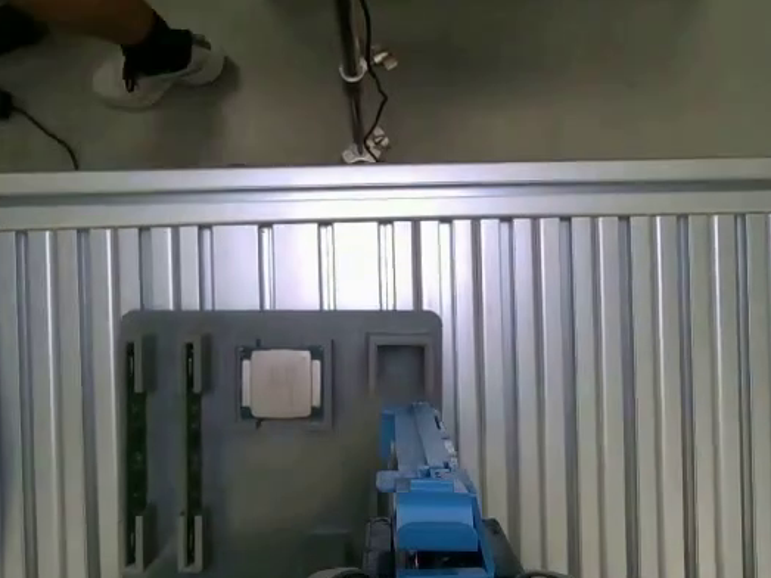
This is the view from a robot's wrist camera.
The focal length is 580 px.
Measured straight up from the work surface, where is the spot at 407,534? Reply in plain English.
The spot at 407,534 is 25.6 centimetres above the work surface.
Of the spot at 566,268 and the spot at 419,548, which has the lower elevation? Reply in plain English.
The one that's lower is the spot at 566,268.
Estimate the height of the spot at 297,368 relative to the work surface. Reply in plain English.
Measured up from the work surface, the spot at 297,368 is at 2.4 centimetres.
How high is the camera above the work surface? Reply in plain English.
The camera is 38.1 centimetres above the work surface.
